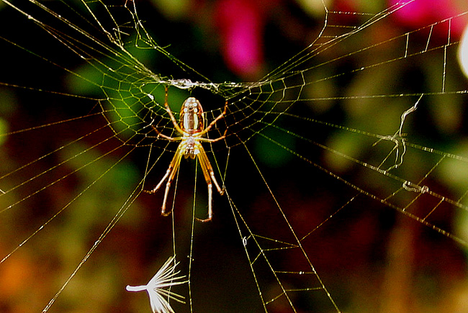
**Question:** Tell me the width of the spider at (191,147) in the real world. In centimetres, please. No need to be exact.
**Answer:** About 1 centimetre.

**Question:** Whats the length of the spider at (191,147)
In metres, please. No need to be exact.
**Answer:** It measures roughly 0.02 metres.

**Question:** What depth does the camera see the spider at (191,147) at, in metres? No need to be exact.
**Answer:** It's 0.08 metres away.

